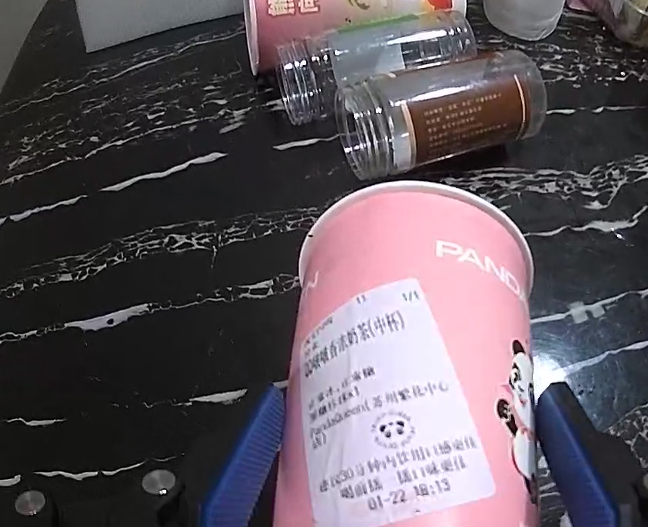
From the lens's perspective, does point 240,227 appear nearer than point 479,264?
No

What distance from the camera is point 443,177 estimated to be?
11.37 inches

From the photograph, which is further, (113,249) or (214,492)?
(113,249)

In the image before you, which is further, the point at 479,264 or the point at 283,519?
the point at 479,264

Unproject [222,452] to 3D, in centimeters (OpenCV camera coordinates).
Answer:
(-2.2, 3.9, 9.2)

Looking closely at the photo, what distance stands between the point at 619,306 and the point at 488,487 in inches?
8.00

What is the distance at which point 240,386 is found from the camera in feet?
0.78

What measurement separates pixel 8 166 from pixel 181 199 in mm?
187

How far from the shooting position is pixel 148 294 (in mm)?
266

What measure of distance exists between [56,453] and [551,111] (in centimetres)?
40.1

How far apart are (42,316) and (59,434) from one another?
0.250 ft

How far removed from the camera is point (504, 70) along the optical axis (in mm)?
250

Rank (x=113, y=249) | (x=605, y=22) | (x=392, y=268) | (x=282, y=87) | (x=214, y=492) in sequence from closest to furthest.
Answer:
(x=214, y=492) → (x=392, y=268) → (x=113, y=249) → (x=282, y=87) → (x=605, y=22)

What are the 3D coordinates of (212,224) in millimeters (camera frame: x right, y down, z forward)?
(-69, -24, 286)

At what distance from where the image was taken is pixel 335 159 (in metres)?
0.30

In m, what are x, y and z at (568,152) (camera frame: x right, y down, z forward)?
(0.168, -0.079, 0.293)

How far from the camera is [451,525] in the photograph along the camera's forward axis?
82 millimetres

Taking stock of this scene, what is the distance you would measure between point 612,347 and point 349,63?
231mm

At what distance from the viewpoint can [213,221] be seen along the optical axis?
287 millimetres

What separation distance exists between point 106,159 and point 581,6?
46.5 centimetres

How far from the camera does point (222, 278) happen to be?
0.27 meters

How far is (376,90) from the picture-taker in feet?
0.82

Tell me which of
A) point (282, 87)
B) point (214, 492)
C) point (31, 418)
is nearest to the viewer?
point (214, 492)
